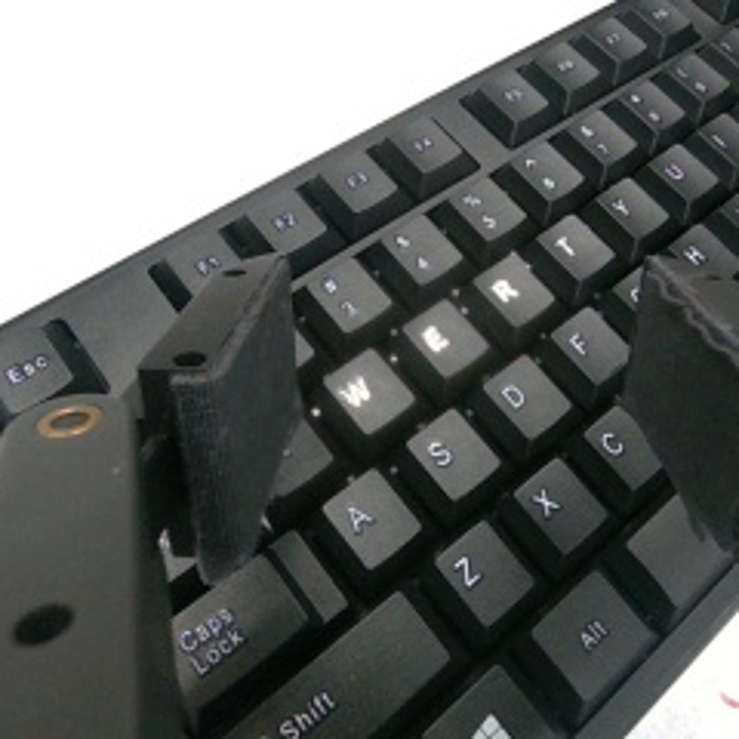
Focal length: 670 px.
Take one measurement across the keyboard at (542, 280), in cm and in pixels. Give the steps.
Physical size ≈ 13.1 cm
Edges: (444, 93), (723, 621)
Size in the image = √((723 − 444)² + (621 − 93)²) = 597 px
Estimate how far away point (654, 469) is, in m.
0.126
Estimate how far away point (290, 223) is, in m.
0.139
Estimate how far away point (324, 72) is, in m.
0.189
